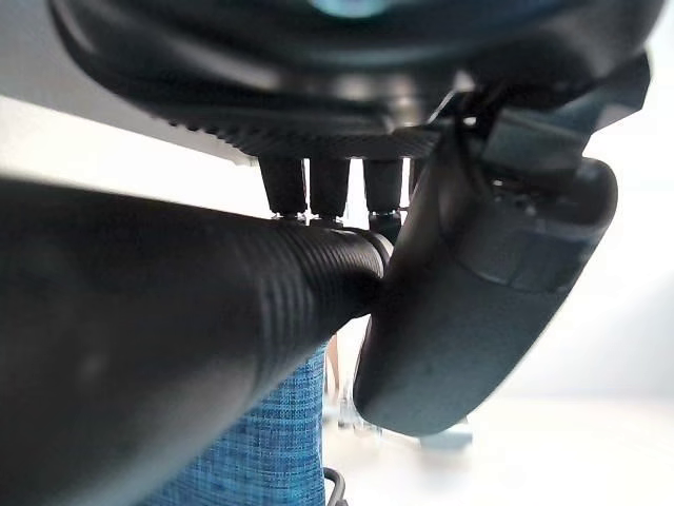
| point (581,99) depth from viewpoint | 0.048 m |
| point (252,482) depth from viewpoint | 0.159 m |
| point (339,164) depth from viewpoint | 0.136 m |
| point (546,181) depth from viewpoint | 0.051 m |
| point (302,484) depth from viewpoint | 0.160 m |
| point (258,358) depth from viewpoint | 0.055 m |
